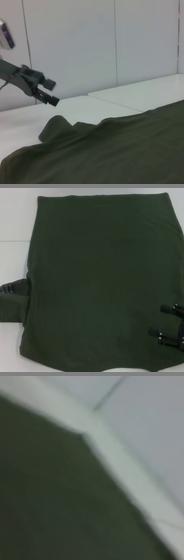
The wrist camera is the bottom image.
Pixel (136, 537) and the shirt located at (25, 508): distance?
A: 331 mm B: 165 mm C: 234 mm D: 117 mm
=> C: 234 mm
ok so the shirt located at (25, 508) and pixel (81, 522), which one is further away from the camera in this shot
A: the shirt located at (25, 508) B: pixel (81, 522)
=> B: pixel (81, 522)
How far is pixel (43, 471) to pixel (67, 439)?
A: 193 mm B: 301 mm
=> A: 193 mm
